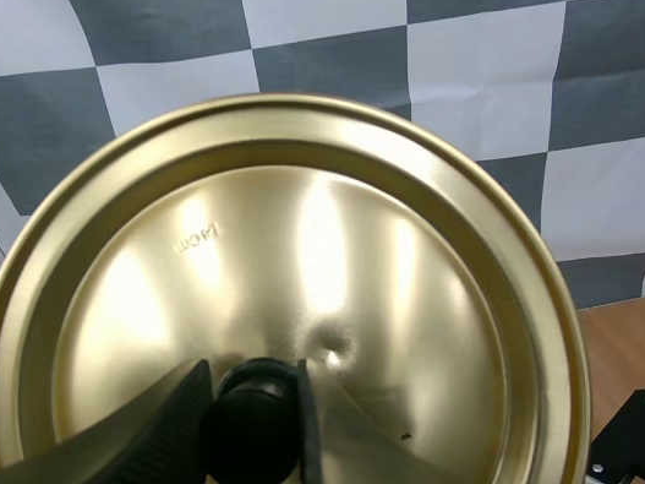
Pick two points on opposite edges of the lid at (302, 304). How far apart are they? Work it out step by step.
Physical size ≈ 17.3 cm
Opposite edges: (5, 262), (582, 344)
Size in pixels = √((582 − 5)² + (344 − 262)²) = 583 px
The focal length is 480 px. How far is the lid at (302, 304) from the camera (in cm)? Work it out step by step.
Depth = focal length × physical size / size in pixels = 480 × 17.3 / 583 = 14.2 cm
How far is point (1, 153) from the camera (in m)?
0.513
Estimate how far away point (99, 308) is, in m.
0.152
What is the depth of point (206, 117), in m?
0.149
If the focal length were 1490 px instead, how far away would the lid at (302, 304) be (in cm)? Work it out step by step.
Depth = focal length × physical size / size in pixels = 1490 × 17.3 / 583 = 44.2 cm
